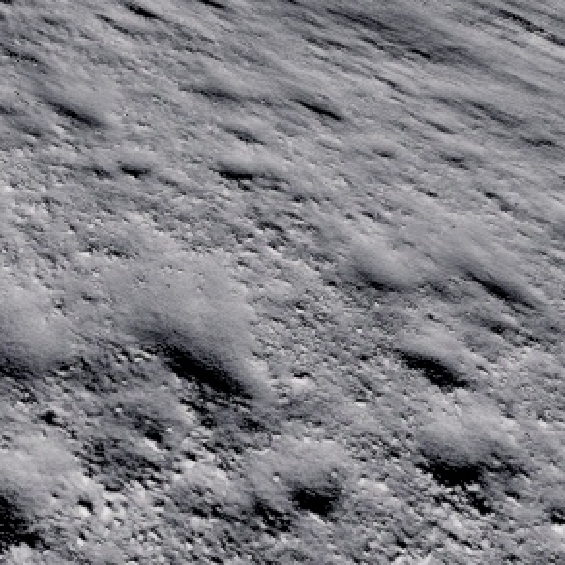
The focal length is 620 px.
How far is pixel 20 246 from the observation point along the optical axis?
5859 mm

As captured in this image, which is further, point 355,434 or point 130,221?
point 130,221

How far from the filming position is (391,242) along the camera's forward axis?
26.0 ft

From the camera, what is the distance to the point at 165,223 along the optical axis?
22.3ft

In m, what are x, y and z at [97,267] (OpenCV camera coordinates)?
(-1.82, -0.17, 6.01)

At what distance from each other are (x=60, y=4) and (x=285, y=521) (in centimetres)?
908

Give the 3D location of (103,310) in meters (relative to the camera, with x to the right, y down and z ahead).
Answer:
(-1.64, 0.22, 5.69)

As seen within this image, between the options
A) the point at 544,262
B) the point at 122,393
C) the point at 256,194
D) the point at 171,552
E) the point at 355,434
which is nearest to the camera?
the point at 171,552

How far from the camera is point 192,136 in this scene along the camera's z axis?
821cm

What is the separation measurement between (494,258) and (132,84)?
220 inches

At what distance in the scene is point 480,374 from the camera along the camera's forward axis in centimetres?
676

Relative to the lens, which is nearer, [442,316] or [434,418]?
[434,418]

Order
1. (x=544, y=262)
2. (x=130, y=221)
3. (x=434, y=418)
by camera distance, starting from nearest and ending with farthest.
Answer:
(x=434, y=418) → (x=130, y=221) → (x=544, y=262)

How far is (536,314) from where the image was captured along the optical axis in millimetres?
7818

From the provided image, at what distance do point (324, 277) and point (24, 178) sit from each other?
11.4 feet

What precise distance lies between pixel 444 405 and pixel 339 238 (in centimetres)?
225

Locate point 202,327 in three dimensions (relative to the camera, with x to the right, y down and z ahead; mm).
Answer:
(-771, 374, 5940)

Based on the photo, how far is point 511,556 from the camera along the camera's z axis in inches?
214

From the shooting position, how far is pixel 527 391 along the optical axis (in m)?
6.81

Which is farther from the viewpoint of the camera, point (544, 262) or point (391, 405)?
point (544, 262)

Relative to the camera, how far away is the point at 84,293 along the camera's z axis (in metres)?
5.75

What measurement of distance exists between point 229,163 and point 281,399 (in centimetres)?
351

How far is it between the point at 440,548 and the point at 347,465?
843 millimetres
